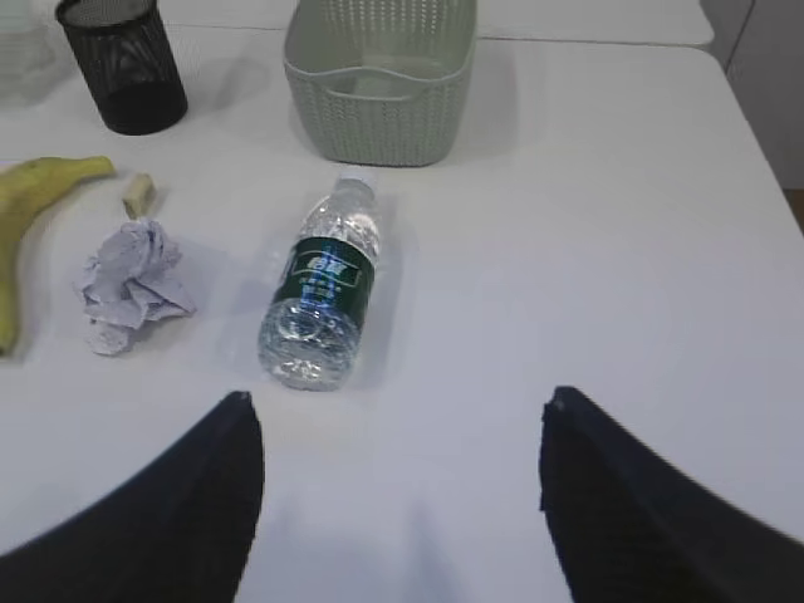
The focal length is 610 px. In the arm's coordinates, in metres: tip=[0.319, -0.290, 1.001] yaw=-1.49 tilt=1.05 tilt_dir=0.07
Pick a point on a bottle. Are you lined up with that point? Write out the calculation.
Bottle: at (324, 288)
Spot straight below the gripper: (389, 602)
Offset right in the image: about -0.039 m
Offset up in the image: about 0.166 m
Image right, in the arm's axes = (cos(yaw), sin(yaw)) = (cos(-1.49), sin(-1.49)) = (0.081, -0.997)
Image up, in the arm's axes = (-sin(yaw), cos(yaw)) = (0.997, 0.081)
Move = offset right * image right + offset up * image up = -0.039 * (0.081, -0.997) + 0.166 * (0.997, 0.081) = (0.162, 0.052) m
Target = tip + move = (0.319, -0.290) + (0.162, 0.052) = (0.481, -0.238) m
Distance to move = sqrt(0.162^2 + 0.052^2) = 0.170 m
Lined up (within 0.02 m)? 0.170 >= 0.02, so no
